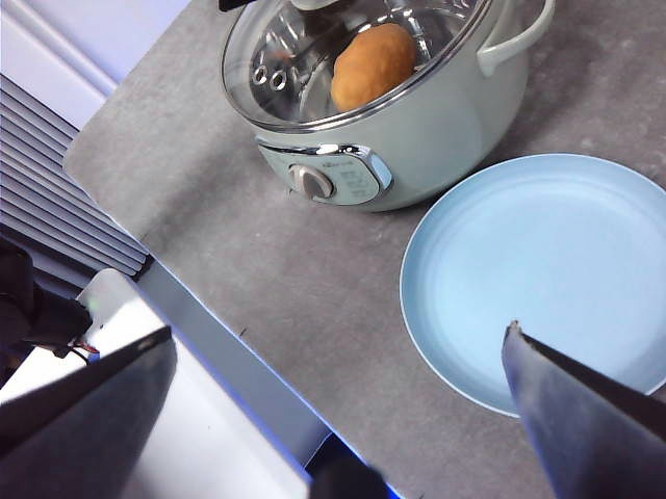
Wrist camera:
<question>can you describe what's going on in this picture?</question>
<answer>a pale green electric pot with a clear top sits on a grey surface, and there's a rounded orange-brown item showing at the pot. a light blue plate with nothing on it is beside the pot. dark gripper fingers reach in from the bottom of the view.</answer>
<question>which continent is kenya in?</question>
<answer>kenya is in africa.</answer>
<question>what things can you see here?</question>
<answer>electric pot, clear lid, orange-brown item, blue plate, gripper fingers</answer>
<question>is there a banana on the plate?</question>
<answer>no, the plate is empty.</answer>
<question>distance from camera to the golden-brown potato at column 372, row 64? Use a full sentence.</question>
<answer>Seen from the camera, the golden-brown potato at column 372, row 64 lies at a depth of 15.2 inches.</answer>
